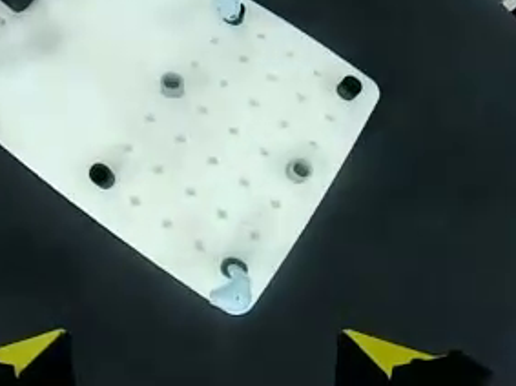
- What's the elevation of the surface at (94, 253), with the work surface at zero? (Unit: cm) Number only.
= 0.0
